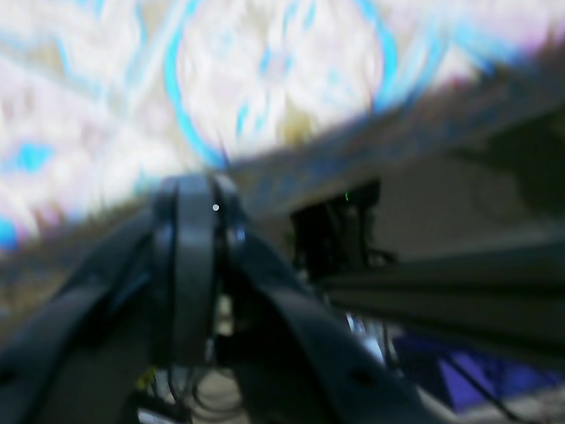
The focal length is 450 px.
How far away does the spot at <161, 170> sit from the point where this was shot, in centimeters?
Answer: Close to 16.9 cm.
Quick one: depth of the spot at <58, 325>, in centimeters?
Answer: Close to 6.7 cm.
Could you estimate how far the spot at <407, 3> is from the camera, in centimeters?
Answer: Close to 18.7 cm.
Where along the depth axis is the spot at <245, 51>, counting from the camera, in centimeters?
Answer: It's about 17.9 cm away.
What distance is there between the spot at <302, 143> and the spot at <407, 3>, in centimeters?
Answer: 6.6 cm
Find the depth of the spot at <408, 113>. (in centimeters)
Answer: 19.0 cm or so.
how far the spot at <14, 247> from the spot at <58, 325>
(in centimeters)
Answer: I'd say 12.1 cm.
